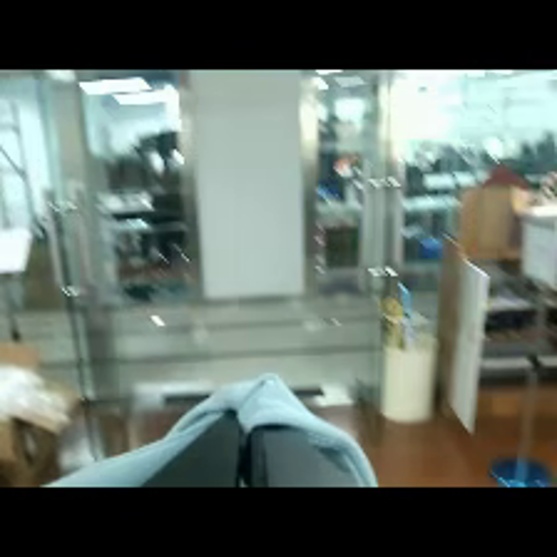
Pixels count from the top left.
how far pixel (70,369) from pixel (133,279)
(1) 0.50 m
(2) 0.97 m
-> 1
how far pixel (165,317) from pixel (414,356)
(1) 0.59 m
(2) 1.14 m
(3) 0.16 m
(4) 0.30 m
-> 2
how far pixel (329,329) from pixel (38,399)
(1) 1.29 m
(2) 0.34 m
(3) 0.18 m
(4) 0.66 m
-> 1
I need to know: is pixel (38,399) nearer the camera than pixel (329,329) is?
(1) Yes
(2) No
-> 1
i need the depth for pixel (172,322)
(1) 19.99 m
(2) 10.27 m
(3) 5.27 m
(4) 2.71 m
-> 4
From where this photo was taken, how far away is pixel (165,317)?
(1) 7.40 m
(2) 4.47 m
(3) 2.70 m
(4) 12.24 m
-> 3
Give the depth of pixel (414,356) relative to the camera.
(1) 2.38 m
(2) 0.84 m
(3) 1.19 m
(4) 1.68 m
-> 1
